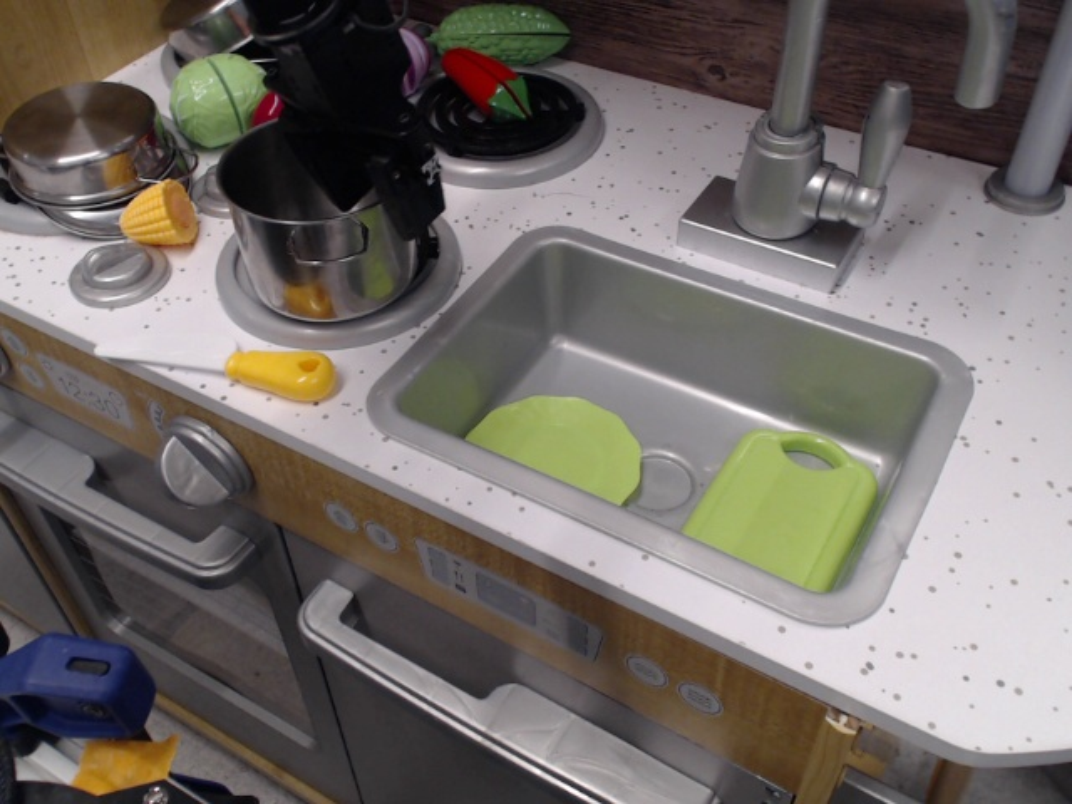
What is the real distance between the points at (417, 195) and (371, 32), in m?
0.073
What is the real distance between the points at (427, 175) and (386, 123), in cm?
2.7
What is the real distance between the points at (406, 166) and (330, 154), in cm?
6.9
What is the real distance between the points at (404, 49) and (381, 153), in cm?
4.7
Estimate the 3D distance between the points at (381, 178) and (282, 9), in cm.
7.7
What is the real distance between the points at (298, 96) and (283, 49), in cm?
2.7
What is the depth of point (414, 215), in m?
0.467
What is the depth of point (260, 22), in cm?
39.9
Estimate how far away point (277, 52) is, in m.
0.421
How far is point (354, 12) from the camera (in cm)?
41.3
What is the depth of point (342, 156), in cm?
48.8
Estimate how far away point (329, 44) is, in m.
0.410
